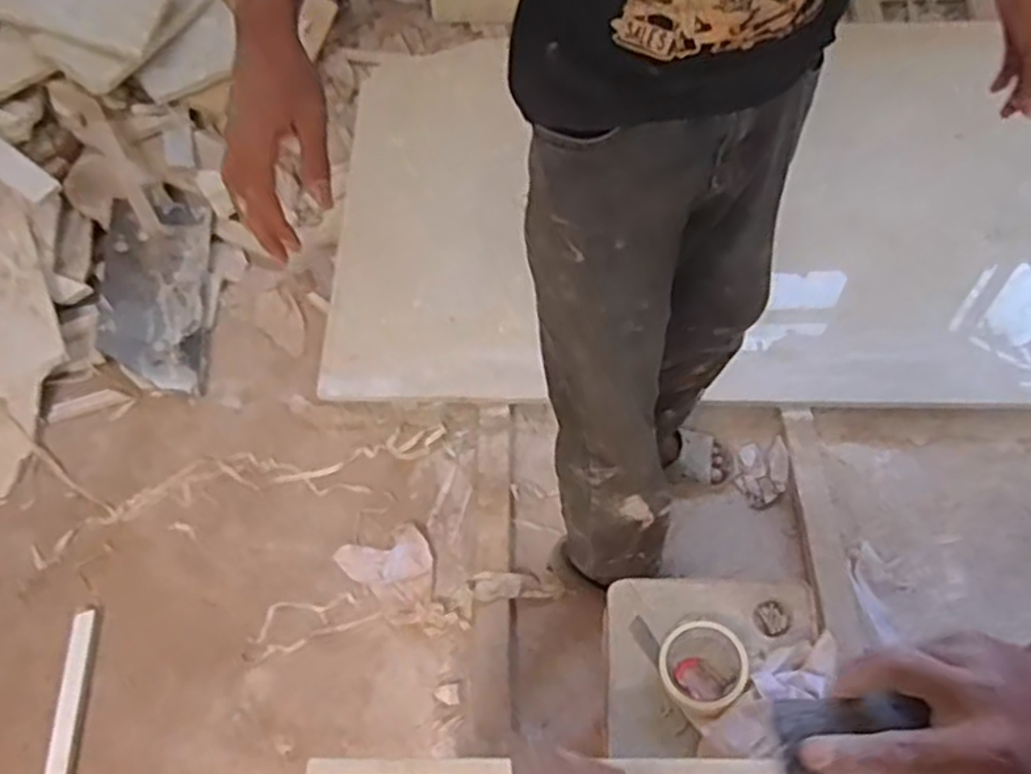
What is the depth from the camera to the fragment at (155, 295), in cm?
161.4
